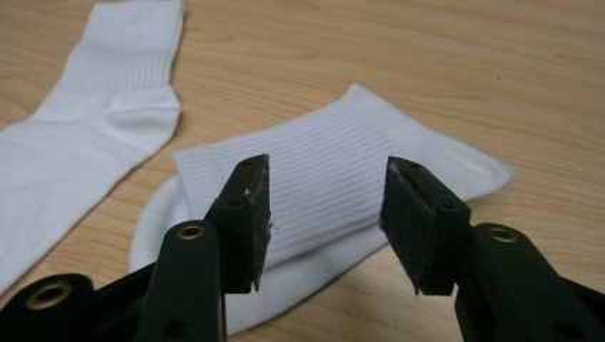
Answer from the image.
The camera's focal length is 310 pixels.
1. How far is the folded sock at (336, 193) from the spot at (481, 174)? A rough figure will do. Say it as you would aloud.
Seven centimetres
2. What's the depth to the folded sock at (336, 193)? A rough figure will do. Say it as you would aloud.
Fourteen centimetres
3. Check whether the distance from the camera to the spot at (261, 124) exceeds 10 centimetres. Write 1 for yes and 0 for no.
1
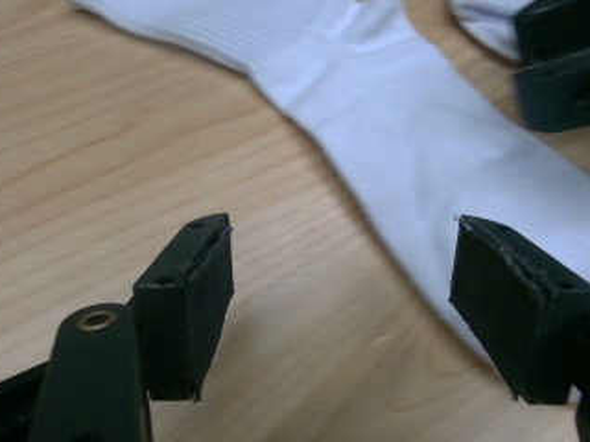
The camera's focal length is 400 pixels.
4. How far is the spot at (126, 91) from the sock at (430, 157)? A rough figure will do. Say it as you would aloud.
Twelve centimetres
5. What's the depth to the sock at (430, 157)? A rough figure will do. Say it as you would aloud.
Fifteen centimetres
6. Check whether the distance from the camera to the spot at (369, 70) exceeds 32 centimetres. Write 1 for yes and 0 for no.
0
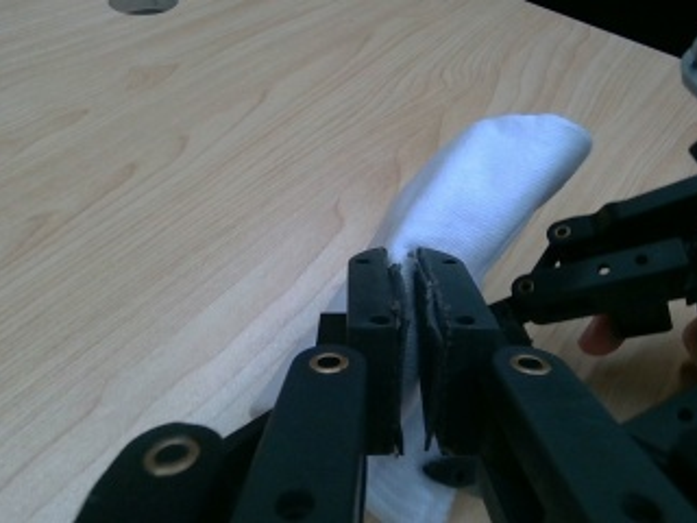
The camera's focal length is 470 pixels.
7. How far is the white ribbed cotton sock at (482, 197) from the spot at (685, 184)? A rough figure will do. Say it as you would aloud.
Six centimetres
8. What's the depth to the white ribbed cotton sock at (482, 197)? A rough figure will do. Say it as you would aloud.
Fourteen centimetres
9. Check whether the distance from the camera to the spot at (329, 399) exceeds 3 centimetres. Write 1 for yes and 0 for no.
1
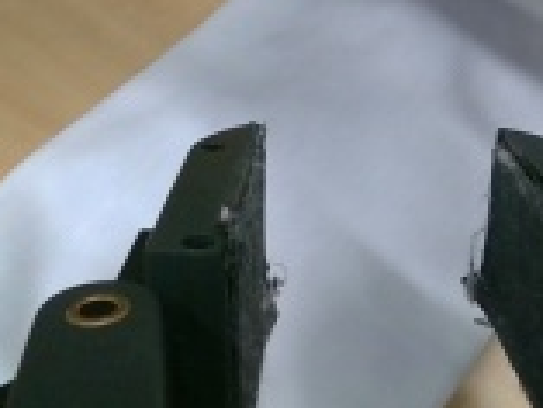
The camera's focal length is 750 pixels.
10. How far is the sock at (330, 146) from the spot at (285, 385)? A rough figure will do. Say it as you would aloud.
Five centimetres
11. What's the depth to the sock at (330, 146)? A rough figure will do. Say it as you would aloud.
Fourteen centimetres
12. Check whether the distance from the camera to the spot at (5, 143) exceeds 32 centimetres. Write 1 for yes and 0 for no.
0
